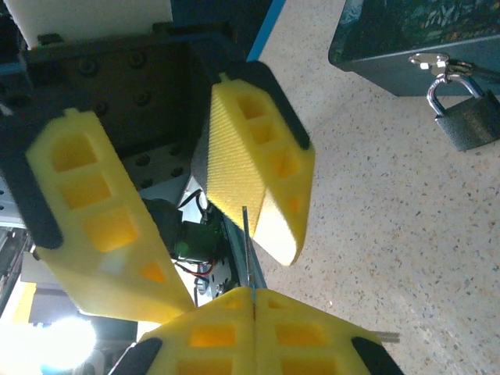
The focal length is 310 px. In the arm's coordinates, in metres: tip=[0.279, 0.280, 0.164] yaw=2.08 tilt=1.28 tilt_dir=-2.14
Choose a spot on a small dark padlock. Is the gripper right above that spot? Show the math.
Small dark padlock: at (470, 119)
Spot straight below the gripper: (255, 304)
Offset right in the image: about 0.037 m
Offset up in the image: about 0.111 m
Image right, in the arm's axes = (cos(yaw), sin(yaw)) = (cos(2.08), sin(2.08)) = (-0.487, 0.873)
Image up, in the arm's axes = (-sin(yaw), cos(yaw)) = (-0.873, -0.487)
Move = offset right * image right + offset up * image up = 0.037 * (-0.487, 0.873) + 0.111 * (-0.873, -0.487) = (-0.115, -0.022) m
Goal = tip + move = (0.279, 0.280) + (-0.115, -0.022) = (0.164, 0.258) m
Distance to move = sqrt((-0.115)^2 + (-0.022)^2) = 0.117 m
Lined up (within 0.02 m)? 0.117 >= 0.02, so no
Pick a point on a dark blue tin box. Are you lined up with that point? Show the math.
Dark blue tin box: at (406, 40)
Spot straight below the gripper: (255, 304)
Offset right in the image: about 0.041 m
Offset up in the image: about 0.143 m
Image right, in the arm's axes = (cos(yaw), sin(yaw)) = (cos(2.08), sin(2.08)) = (-0.487, 0.873)
Image up, in the arm's axes = (-sin(yaw), cos(yaw)) = (-0.873, -0.487)
Move = offset right * image right + offset up * image up = 0.041 * (-0.487, 0.873) + 0.143 * (-0.873, -0.487) = (-0.145, -0.034) m
Goal = tip + move = (0.279, 0.280) + (-0.145, -0.034) = (0.134, 0.246) m
Distance to move = sqrt((-0.145)^2 + (-0.034)^2) = 0.149 m
Lined up (within 0.02 m)? 0.149 >= 0.02, so no
